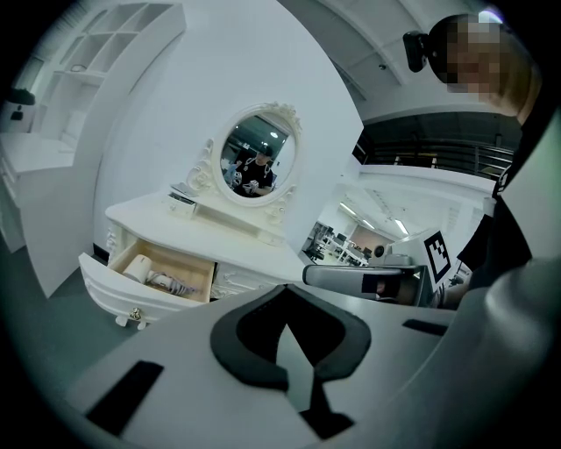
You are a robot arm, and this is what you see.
Depth estimate for pixel [365, 243], please. Answer: Relative to the camera, pixel [365, 243] sits at a depth of 5.139 m.
Distance of pixel [232, 292] from camera < 1 m? Answer: Yes.
Less than 1.5 m from the camera: is that where pixel [283, 184] is? Answer: Yes.
the depth at pixel [325, 145]? Answer: In this image, the depth of pixel [325, 145] is roughly 0.880 m.
How far is pixel [381, 131] from me, looking through this camera? Answer: Along the camera's viewing axis, pixel [381, 131] is 2.990 m out.
How far is pixel [208, 220] from me, looking through this camera? Answer: Seen from the camera, pixel [208, 220] lies at a depth of 0.692 m.
What's the distance from my viewpoint to pixel [303, 186]? Answer: Pixel [303, 186] appears at a camera distance of 0.934 m.
What's the 3D distance pixel [365, 243] to pixel [232, 292]? Answer: A string stretched from pixel [365, 243] to pixel [232, 292] would measure 6.005 m.
